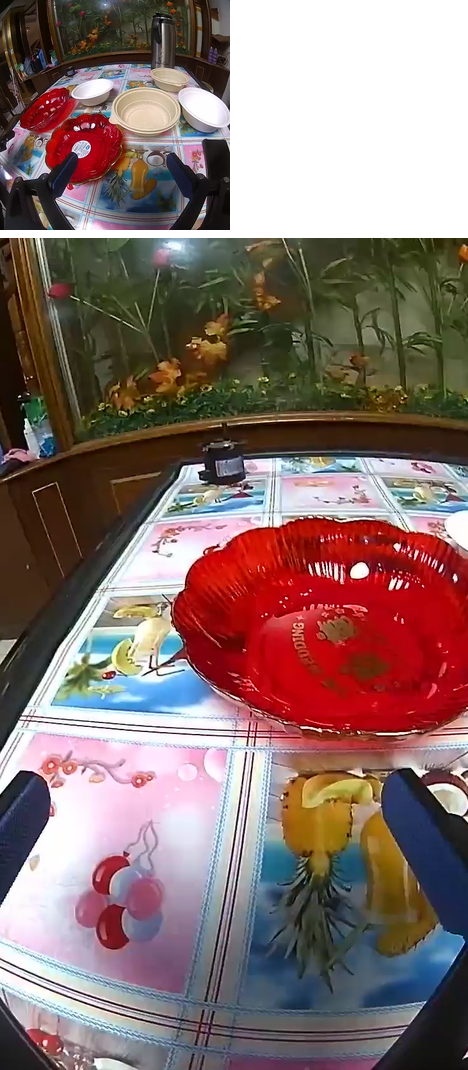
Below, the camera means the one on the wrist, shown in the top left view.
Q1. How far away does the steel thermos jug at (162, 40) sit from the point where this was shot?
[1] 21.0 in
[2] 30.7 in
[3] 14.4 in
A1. 3

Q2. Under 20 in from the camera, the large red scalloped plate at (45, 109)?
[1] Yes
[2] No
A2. 1

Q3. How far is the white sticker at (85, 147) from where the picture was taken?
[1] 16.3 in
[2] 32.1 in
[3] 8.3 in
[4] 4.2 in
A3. 3

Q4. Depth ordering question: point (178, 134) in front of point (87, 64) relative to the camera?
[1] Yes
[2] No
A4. 1

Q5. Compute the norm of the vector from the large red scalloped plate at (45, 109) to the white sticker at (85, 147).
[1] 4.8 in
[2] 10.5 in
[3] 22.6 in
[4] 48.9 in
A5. 2

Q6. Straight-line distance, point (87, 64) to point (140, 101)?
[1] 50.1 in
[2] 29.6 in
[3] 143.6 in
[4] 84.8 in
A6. 1

